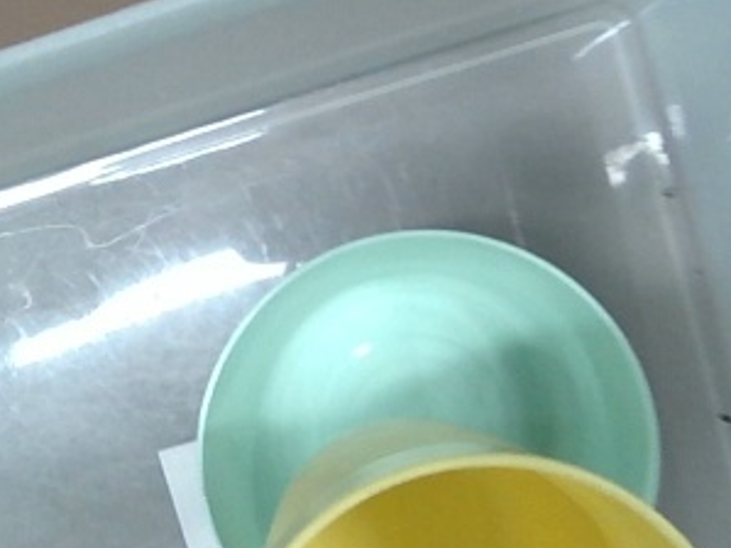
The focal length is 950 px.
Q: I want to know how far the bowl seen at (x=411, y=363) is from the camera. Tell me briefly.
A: Somewhere near 28.5 cm.
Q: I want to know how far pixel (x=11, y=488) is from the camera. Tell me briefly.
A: Somewhere near 29.1 cm.
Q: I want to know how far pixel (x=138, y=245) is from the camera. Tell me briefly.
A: Somewhere near 29.0 cm.
